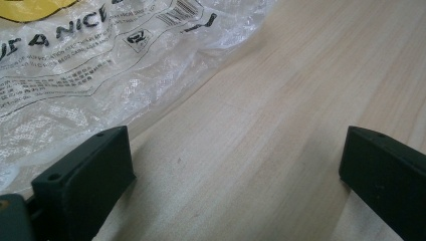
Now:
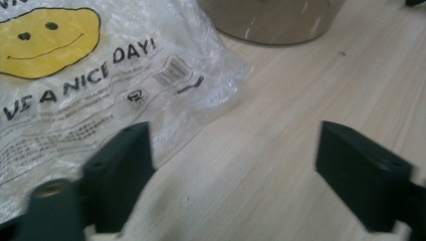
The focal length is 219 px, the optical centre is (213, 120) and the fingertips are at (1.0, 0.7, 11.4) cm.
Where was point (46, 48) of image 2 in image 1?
out of view
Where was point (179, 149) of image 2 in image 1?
[188, 95]
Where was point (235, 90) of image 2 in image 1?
[254, 29]
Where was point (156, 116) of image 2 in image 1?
[159, 58]
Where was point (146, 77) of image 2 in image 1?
[149, 19]
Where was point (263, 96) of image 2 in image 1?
[286, 35]
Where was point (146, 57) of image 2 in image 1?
out of view
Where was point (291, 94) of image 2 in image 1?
[314, 33]
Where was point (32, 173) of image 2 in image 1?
[16, 115]
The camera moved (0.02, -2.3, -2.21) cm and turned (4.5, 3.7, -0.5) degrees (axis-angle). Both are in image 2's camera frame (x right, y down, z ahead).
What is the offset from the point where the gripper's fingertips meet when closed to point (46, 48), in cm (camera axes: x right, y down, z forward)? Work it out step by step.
Same point in image 1: out of view, so can't triangulate
Depth ≈ 17.2 cm
Right of the camera = (x − centre x) × depth ÷ focal length = (46 − 213) × 17.2 ÷ 219 = -13.1 cm
Down from the camera = (y − centre y) × depth ÷ focal length = (48 − 120) × 17.2 ÷ 219 = -5.7 cm
Offset = (right, down, depth) − fingertips = (-13.1, -5.7, 17.2) − (1.0, 0.7, 11.4) = (-14.1, -6.4, 5.8) cm
Between the fingers? no
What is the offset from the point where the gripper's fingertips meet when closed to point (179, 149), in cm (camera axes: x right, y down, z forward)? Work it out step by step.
Same point in image 1: (188, 95)
Lens distortion: small
With the camera's turn undone = (188, 95) rotated by (-4.5, -3.7, 0.5) degrees = (174, 112)
Parallax in y = 112 − 149 = -37 px
Pixels from centre = 112 − 120 = -8 px
Depth = (focal length × move down − pixels from centre × move ahead) ÷ parallax = (219 × (-2.3) − (-8) × (-2.21)) ÷ (-37) = (-503.7 − 17.68) ÷ (-37) = -521.38 ÷ (-37) = 14.1 cm
Right of the camera = (x − centre x) × depth ÷ focal length = (179 − 213) × 14.1 ÷ 219 = -2.2 cm
Down from the camera = (y − centre y) × depth ÷ focal length = (149 − 120) × 14.1 ÷ 219 = 1.9 cm
Offset = (right, down, depth) − fingertips = (-2.2, 1.9, 14.1) − (1.0, 0.7, 11.4) = (-3.2, 1.2, 2.7) cm
Between the fingers? no
